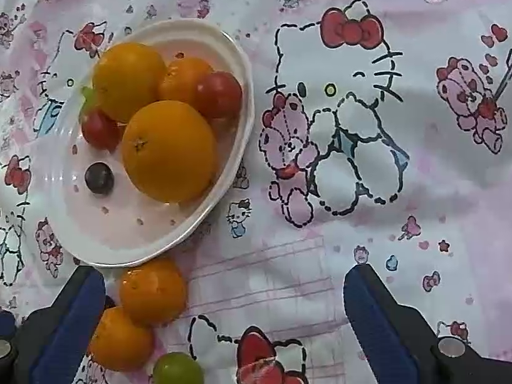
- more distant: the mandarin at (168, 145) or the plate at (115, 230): plate
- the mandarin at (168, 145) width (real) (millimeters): 57
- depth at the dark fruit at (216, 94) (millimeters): 230
